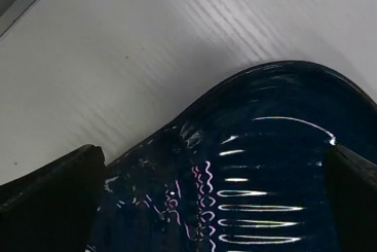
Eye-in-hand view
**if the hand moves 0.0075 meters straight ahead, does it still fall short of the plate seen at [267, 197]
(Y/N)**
Y

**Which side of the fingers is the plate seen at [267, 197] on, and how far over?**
2.7 centimeters to the right

